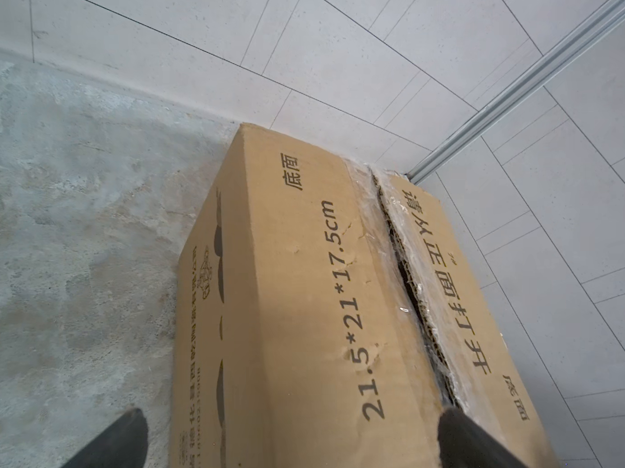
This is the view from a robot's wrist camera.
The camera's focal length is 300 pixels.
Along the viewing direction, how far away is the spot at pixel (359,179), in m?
The spot at pixel (359,179) is at a depth of 0.241 metres.

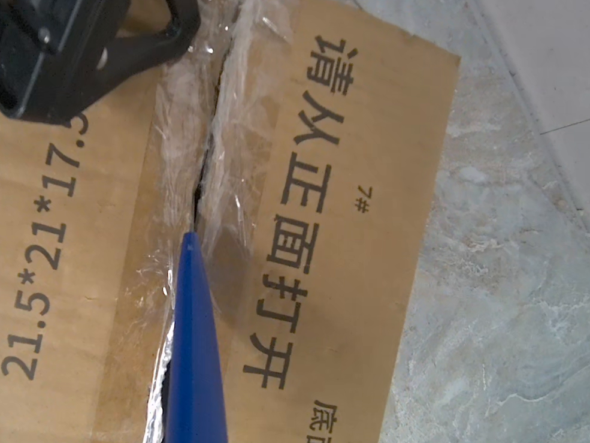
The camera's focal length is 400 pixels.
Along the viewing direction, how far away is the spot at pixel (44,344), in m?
The spot at pixel (44,344) is at a depth of 0.130 metres.

